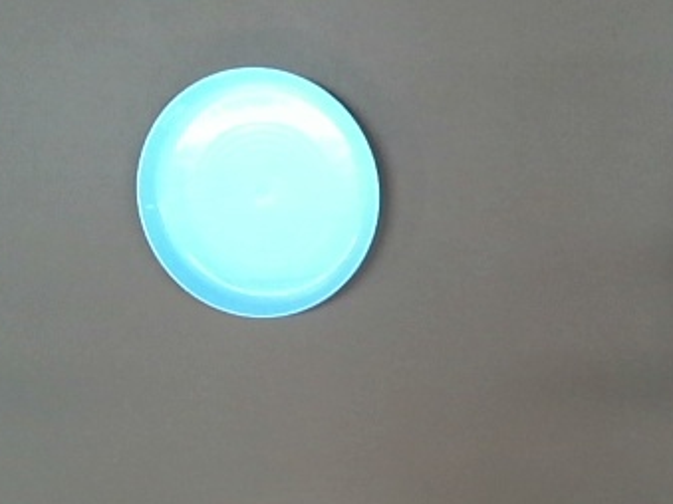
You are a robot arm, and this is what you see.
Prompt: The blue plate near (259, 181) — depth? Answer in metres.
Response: The camera is separated from the blue plate near (259, 181) by 0.59 metres.

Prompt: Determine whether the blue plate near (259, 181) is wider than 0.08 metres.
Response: Yes

